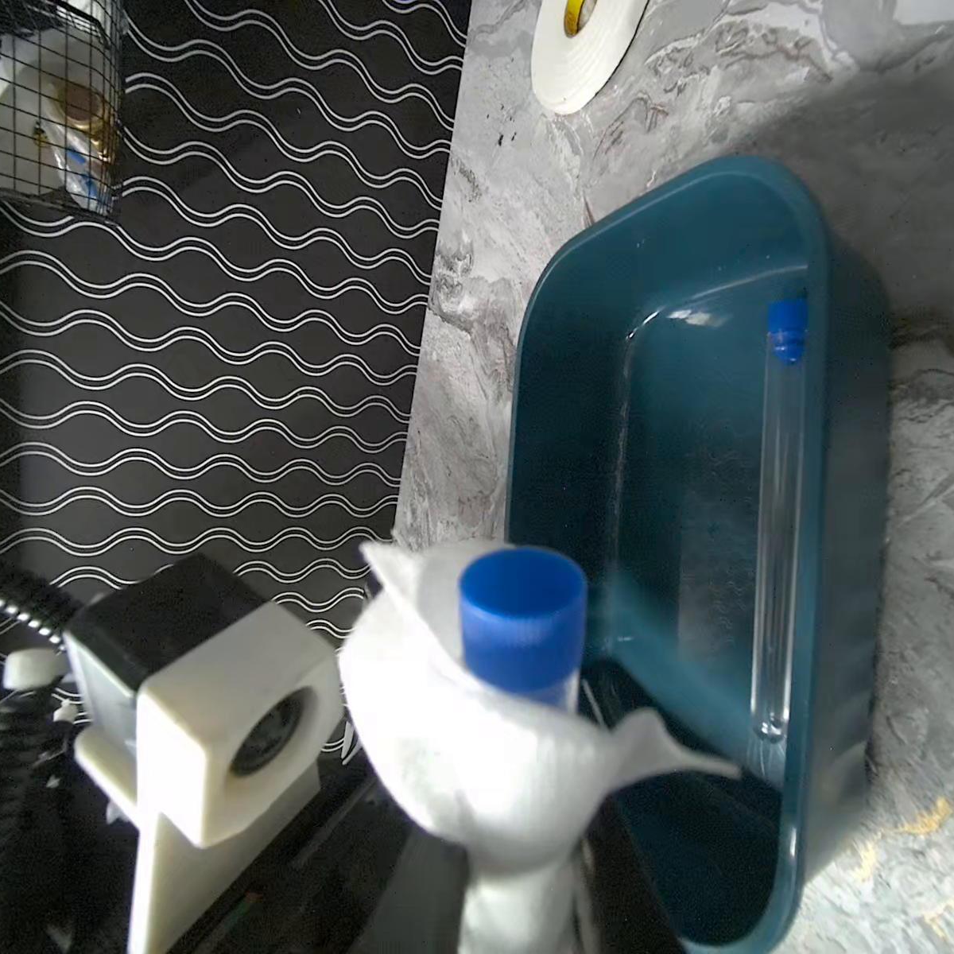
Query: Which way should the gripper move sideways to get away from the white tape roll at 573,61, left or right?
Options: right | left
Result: left
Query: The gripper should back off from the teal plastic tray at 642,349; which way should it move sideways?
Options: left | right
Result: left
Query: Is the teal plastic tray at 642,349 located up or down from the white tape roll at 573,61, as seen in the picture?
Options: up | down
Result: down
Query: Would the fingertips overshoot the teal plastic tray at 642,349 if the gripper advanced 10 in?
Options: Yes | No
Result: Yes
